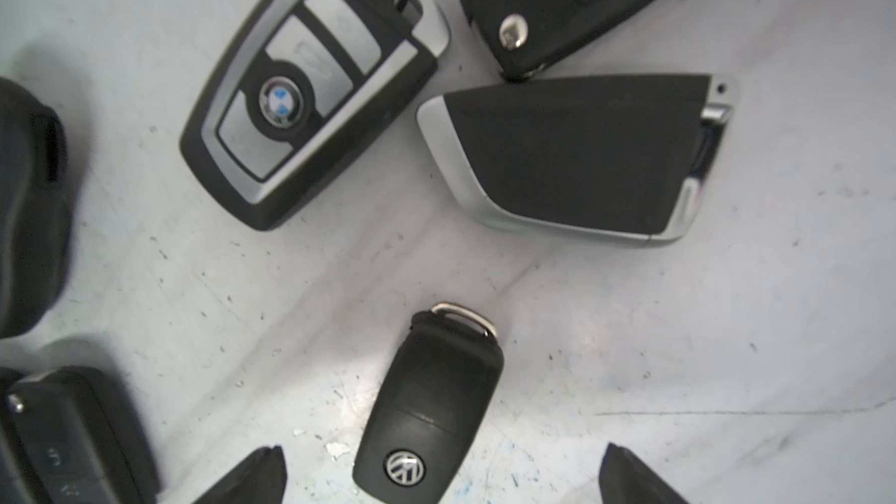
Operator: Which direction, right or left from the camera's perspective, does the BMW key at [311, 100] travel if someone pushes it directly away from the silver-edged key at [575, 158]?
Robot: left
Operator: A person faces the camera. To push the BMW key at [311, 100] toward the silver-edged key at [575, 158], which way should they slide it, their left or right?
Robot: left
Operator: If a waterline drawn on the image rose steadily from its bottom edge, which of the BMW key at [311, 100] or the VW key at [432, 415] would it reach last?
Robot: the BMW key
